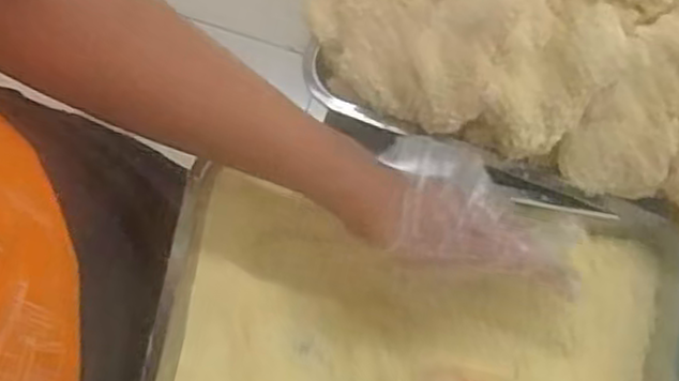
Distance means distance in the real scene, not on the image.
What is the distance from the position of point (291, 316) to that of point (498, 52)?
25.2 cm

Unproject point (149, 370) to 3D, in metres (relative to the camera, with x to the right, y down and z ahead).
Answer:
(-0.136, 0.127, 0.573)

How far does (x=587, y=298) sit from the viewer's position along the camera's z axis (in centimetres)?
61.9

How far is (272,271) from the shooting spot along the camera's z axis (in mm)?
620

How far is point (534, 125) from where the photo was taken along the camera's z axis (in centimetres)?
55.3

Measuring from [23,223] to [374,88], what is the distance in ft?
0.982

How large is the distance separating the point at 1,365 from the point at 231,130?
0.189 meters

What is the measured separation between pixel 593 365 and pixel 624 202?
0.417 feet

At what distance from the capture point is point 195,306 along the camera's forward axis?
61.2cm

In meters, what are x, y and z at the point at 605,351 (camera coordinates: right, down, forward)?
(0.202, 0.120, 0.620)

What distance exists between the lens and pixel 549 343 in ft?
2.046

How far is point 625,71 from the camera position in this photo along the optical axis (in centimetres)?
52.5

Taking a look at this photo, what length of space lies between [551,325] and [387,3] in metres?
0.277

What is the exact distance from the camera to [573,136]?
56.9cm

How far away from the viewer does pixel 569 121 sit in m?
0.544

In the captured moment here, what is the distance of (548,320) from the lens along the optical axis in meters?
0.625

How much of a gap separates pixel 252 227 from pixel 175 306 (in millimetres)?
83

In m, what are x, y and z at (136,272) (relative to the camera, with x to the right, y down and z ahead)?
(-0.157, 0.062, 0.615)
